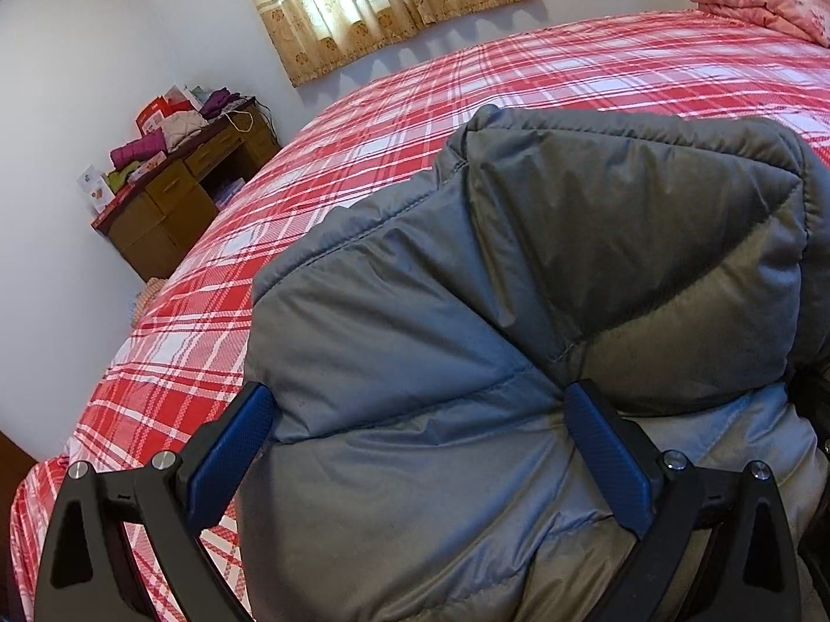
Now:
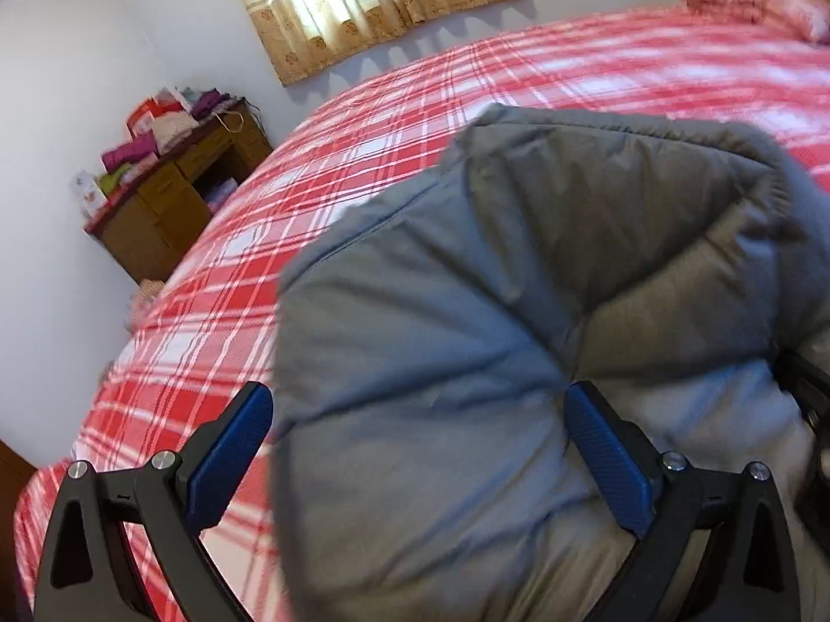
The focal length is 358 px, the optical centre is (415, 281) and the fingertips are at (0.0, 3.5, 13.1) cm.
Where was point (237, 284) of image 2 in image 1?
[232, 284]
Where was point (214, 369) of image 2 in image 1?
[203, 370]
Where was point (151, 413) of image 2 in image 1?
[140, 413]
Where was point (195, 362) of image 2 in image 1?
[186, 362]
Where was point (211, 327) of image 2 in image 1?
[204, 327]
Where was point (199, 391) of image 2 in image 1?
[187, 393]
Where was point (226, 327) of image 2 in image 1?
[218, 327]
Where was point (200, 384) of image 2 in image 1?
[188, 386]
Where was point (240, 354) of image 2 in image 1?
[229, 356]
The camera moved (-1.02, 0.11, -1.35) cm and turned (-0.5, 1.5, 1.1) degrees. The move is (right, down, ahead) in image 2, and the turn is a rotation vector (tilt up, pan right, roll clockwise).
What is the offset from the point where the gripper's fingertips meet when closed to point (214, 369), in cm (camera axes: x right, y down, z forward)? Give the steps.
In image 1: (203, 370)
Lens distortion: too large to triangulate
Estimated depth ≈ 24.8 cm
Right of the camera ≈ -16.1 cm
Down from the camera ≈ 7.1 cm
Offset = (right, down, depth) - fingertips = (-16.1, 7.1, 24.8) - (0.0, 3.5, 13.1) = (-16.1, 3.6, 11.7) cm
If I closed now, would that point be between the fingertips? no
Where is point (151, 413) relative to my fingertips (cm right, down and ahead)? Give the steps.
In image 1: (140, 413)
Lens distortion: too large to triangulate
Estimated depth ≈ 23.6 cm
Right of the camera ≈ -23.4 cm
Down from the camera ≈ 11.7 cm
Offset = (right, down, depth) - fingertips = (-23.4, 11.7, 23.6) - (0.0, 3.5, 13.1) = (-23.4, 8.2, 10.5) cm
If I closed now, would that point be between the fingertips? no
